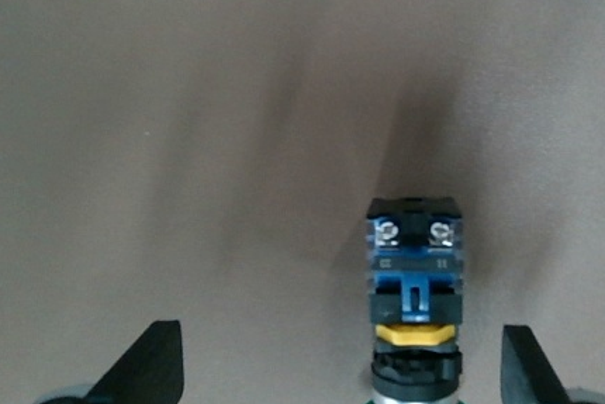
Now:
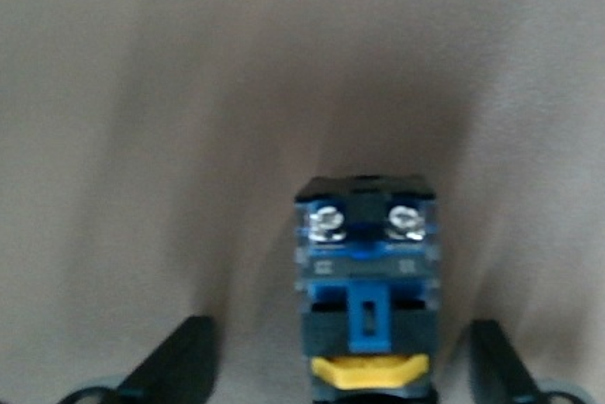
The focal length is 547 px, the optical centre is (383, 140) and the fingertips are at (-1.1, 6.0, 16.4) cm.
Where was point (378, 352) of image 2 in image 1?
[421, 322]
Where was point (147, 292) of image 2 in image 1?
[243, 258]
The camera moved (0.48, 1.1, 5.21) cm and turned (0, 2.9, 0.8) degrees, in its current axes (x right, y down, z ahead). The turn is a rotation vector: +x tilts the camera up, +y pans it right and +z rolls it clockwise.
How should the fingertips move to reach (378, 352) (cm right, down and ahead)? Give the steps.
Match in image 1: (421, 322)
Lens distortion: small
Corrected for the turn = (421, 322) rotated by (0, -2.9, -0.8) degrees = (396, 321)
Disparity in y = 321 - 352 = -31 px
Pixels from centre = 321 - 140 = 181 px
Depth = (focal length * move down - pixels from centre * move ahead) / disparity = (547 * 1.1 - 181 * 5.21) / (-31) = (601.7 - 943.01) / (-31) = -341.31 / (-31) = 11.0 cm
Right of the camera = (x - centre x) * depth / focal length = (378 - 383) * 11.0 / 547 = -0.1 cm
Down from the camera = (y - centre y) * depth / focal length = (352 - 140) * 11.0 / 547 = 4.3 cm
From the fingertips = (right, down, depth) - fingertips = (-0.1, 4.3, 11.0) - (-1.1, 6.0, 16.4) = (1.0, -1.7, -5.4) cm
Between the fingers? no
